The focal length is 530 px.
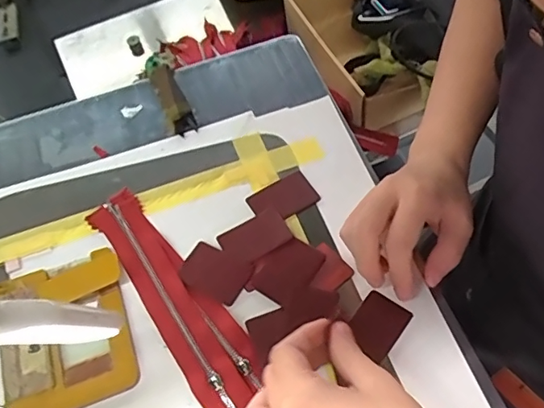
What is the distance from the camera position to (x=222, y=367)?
35.3cm

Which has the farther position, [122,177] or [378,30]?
[378,30]

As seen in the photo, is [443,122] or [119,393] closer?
[119,393]

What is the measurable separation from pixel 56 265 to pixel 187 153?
13.8cm

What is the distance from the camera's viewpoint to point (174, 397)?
35.0cm

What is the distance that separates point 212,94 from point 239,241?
0.613ft

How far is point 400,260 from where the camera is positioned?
334 mm

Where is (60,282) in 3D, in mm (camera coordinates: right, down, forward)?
(-153, 58, 396)

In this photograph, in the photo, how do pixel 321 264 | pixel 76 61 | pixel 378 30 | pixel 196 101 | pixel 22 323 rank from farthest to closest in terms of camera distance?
pixel 76 61 → pixel 378 30 → pixel 196 101 → pixel 321 264 → pixel 22 323

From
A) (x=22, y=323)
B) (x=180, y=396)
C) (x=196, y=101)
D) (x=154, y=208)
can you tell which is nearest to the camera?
(x=22, y=323)

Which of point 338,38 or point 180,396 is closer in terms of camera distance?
point 180,396

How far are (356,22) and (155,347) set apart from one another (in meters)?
0.675

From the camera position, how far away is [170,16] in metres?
1.051

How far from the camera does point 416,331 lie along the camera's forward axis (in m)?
0.359

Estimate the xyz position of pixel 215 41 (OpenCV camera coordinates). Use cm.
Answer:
(-9.0, -26.4, 90.1)

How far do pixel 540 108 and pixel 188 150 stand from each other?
0.286 meters

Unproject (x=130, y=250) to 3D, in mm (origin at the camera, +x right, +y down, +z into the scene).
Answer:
(-108, 36, 415)

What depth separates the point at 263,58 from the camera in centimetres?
54.0

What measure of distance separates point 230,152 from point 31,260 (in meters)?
0.178

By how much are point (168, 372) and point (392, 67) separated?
577 millimetres

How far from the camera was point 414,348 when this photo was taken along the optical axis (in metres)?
0.355

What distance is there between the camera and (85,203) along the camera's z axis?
44.7 centimetres

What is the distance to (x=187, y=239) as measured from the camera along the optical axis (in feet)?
1.365
